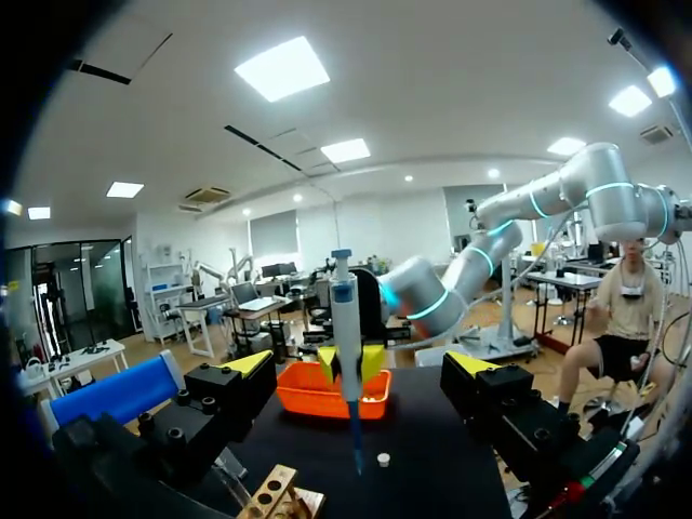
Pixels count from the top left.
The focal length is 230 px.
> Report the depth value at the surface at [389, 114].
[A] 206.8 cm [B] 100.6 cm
[A] 206.8 cm
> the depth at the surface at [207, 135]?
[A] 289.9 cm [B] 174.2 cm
[B] 174.2 cm
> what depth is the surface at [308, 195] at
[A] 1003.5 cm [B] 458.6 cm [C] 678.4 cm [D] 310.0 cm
[B] 458.6 cm
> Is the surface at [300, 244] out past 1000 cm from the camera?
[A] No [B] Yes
[A] No
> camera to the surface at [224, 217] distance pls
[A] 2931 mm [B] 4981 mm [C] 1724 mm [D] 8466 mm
[B] 4981 mm
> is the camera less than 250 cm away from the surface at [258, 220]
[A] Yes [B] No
[B] No
